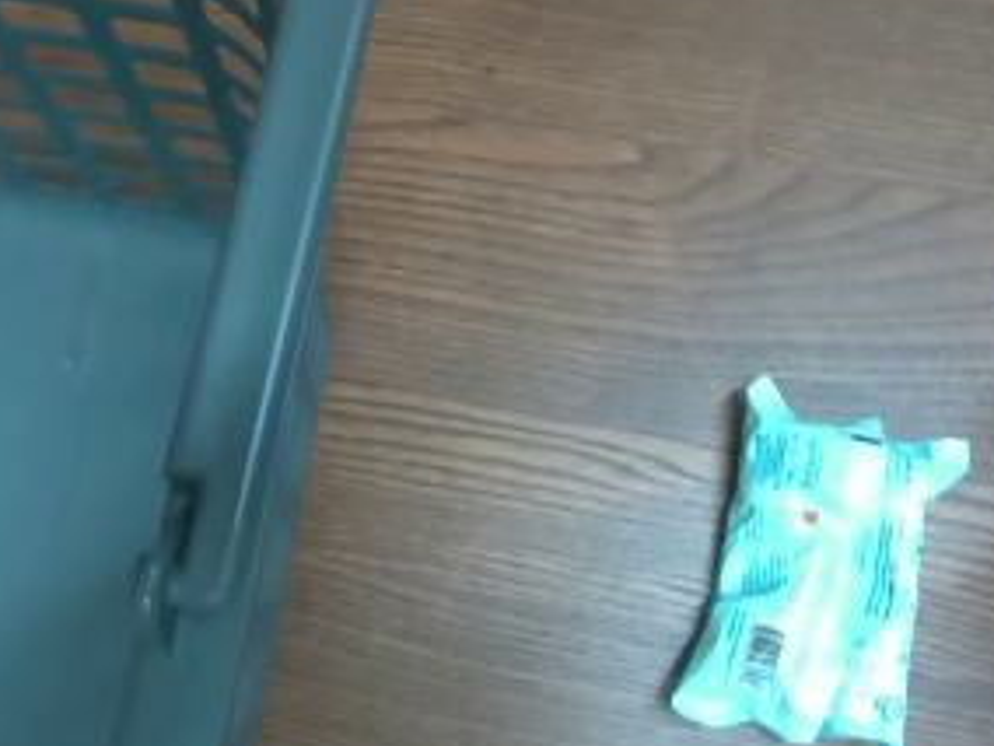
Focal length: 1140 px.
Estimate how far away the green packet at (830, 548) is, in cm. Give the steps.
Actual span: about 12.0 cm
Edges: (785, 736), (861, 420)
Span in the image = sqrt((861 - 785)^2 + (736 - 420)^2) = 325 px
Depth = focal length * actual span / span in the image = 1140 * 12.0 / 325 = 42.1 cm
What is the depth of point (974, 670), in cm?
42.1
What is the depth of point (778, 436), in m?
0.43
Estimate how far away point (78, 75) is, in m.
0.36
